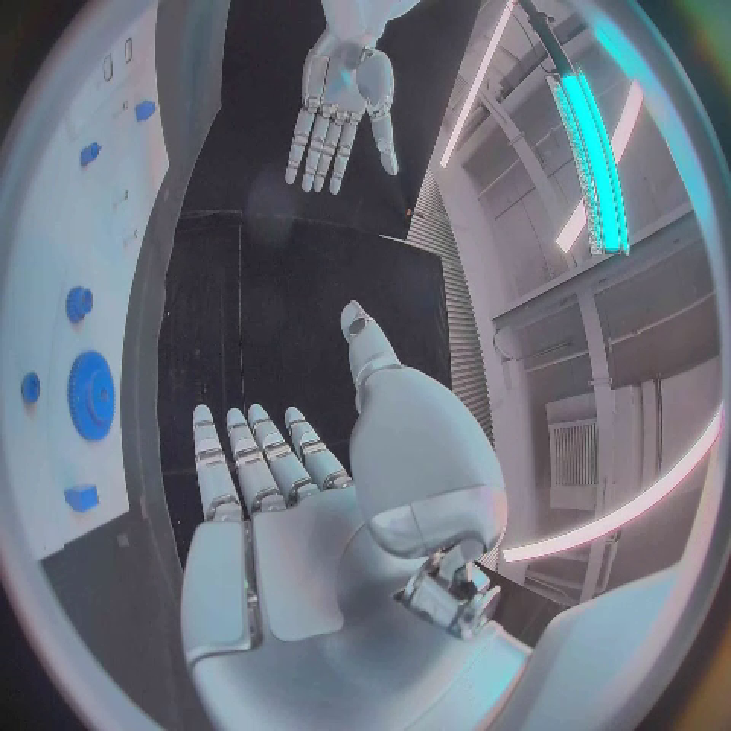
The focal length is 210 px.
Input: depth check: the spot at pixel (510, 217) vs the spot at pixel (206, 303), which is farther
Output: spot at pixel (510, 217)
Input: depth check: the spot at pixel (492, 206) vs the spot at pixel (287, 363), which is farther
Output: spot at pixel (492, 206)
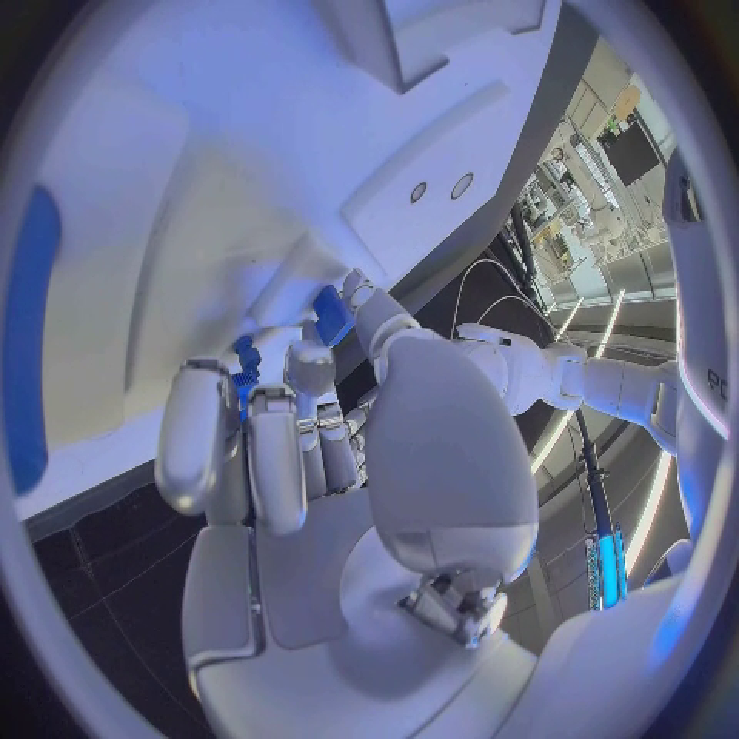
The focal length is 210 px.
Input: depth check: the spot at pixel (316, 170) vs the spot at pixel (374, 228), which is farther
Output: spot at pixel (374, 228)
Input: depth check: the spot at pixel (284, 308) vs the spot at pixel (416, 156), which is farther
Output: spot at pixel (284, 308)
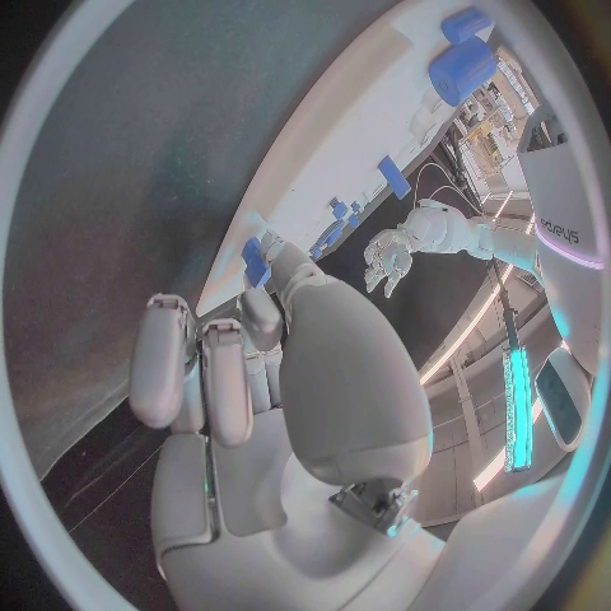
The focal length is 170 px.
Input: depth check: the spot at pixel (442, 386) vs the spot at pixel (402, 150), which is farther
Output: spot at pixel (442, 386)
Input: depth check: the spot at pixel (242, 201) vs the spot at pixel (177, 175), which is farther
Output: spot at pixel (242, 201)
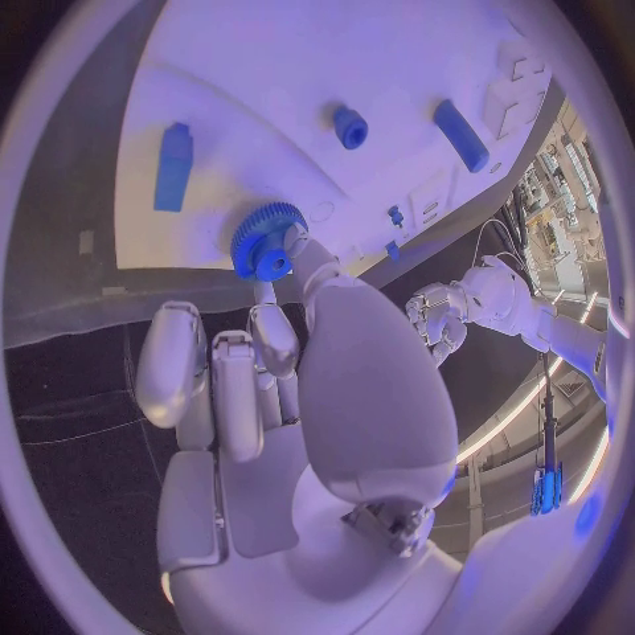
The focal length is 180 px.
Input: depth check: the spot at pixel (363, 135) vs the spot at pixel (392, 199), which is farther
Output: spot at pixel (392, 199)
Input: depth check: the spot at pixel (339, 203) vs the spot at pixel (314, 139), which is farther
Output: spot at pixel (339, 203)
